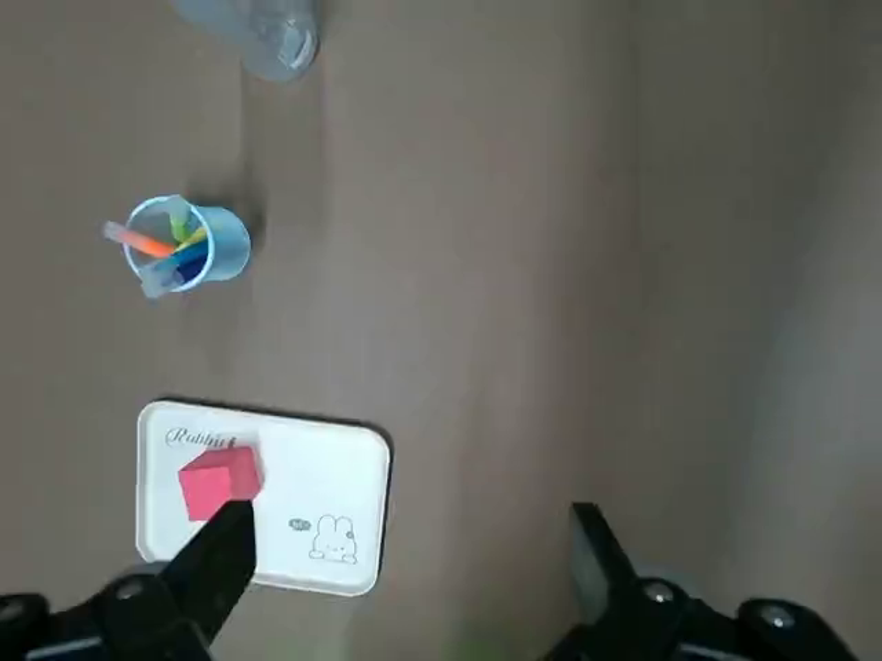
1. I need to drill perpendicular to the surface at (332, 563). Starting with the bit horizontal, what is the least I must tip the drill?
90°.
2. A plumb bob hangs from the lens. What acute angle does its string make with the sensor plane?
80°.
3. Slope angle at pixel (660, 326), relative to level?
0°.
